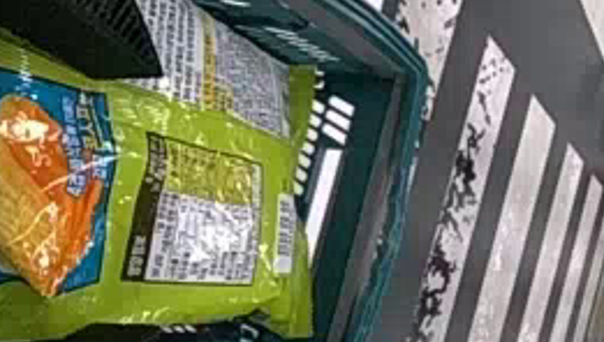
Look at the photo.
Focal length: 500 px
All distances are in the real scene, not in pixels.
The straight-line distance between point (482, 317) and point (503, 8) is 1.72 m.
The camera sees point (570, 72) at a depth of 3.32 m.
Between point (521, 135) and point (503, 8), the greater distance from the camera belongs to point (521, 135).
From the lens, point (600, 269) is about 5.14 m away.
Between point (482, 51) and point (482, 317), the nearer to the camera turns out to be point (482, 51).
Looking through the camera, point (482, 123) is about 2.44 m away.
